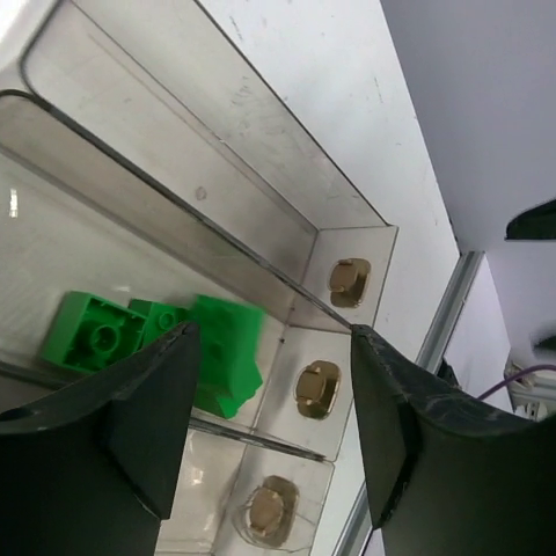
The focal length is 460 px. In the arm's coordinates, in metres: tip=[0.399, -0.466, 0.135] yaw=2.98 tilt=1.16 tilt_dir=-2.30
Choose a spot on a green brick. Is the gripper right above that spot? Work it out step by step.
Green brick: pixel (94, 333)
Spot straight below the gripper: (124, 319)
Gap right in the picture ≈ -0.015 m
Gap up in the picture ≈ -0.006 m
Picture right, in the arm's axes = (cos(yaw), sin(yaw)) = (cos(2.98), sin(2.98)) = (-0.987, 0.161)
Picture up, in the arm's axes = (-sin(yaw), cos(yaw)) = (-0.161, -0.987)
Move = gap right × picture right + gap up × picture up = -0.015 × (-0.987, 0.161) + (-0.006) × (-0.161, -0.987) = (0.016, 0.004) m
Goal = tip + move = (0.399, -0.466) + (0.016, 0.004) = (0.415, -0.462) m
Length of the move = √(0.016² + 0.004²) = 0.016 m
Lined up (within 0.02 m)? 0.016 < 0.02, so yes
